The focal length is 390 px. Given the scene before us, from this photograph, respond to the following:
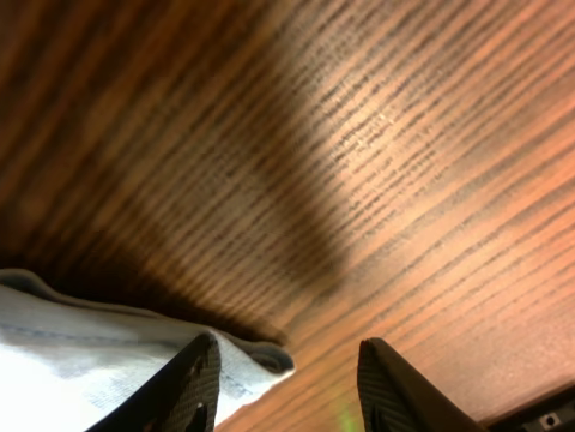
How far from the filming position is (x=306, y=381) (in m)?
0.135

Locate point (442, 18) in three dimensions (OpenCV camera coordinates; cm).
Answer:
(2.4, -3.1, 6.1)

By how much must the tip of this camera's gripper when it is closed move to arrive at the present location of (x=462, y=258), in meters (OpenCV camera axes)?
(0.048, -0.023, 0.011)

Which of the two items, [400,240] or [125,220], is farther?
[400,240]

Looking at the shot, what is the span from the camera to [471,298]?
122 mm

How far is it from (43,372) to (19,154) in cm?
6.0

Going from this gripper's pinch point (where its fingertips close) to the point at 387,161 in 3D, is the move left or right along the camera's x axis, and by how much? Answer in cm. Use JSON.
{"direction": "right", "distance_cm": 2.0}

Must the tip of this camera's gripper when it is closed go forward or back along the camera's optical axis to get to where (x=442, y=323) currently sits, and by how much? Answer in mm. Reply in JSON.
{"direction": "forward", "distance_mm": 34}

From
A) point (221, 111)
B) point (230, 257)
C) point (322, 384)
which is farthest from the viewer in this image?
point (322, 384)

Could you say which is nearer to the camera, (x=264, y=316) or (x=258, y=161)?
(x=258, y=161)

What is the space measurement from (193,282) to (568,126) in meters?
0.088

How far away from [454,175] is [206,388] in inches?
2.79

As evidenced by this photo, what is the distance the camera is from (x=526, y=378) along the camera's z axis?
0.188 metres

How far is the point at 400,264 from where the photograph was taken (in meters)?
0.102

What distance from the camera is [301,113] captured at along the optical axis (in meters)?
0.066

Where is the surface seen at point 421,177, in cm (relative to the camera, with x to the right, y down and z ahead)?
(2.8, -0.8, 8.2)

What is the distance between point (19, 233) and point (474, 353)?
15.6 cm

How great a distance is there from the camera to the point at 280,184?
7.5 cm

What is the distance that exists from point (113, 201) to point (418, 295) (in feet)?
0.284

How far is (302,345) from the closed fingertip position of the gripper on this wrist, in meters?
0.024

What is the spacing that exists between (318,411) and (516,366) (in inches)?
3.65

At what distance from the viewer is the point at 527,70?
7.0 cm

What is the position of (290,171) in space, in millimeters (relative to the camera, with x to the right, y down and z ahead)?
(1, -8, 74)

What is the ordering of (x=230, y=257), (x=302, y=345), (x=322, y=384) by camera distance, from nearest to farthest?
(x=230, y=257) → (x=302, y=345) → (x=322, y=384)

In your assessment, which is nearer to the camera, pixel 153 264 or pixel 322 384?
pixel 153 264

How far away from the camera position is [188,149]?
0.217 ft

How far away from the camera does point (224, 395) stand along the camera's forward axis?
4.48 inches
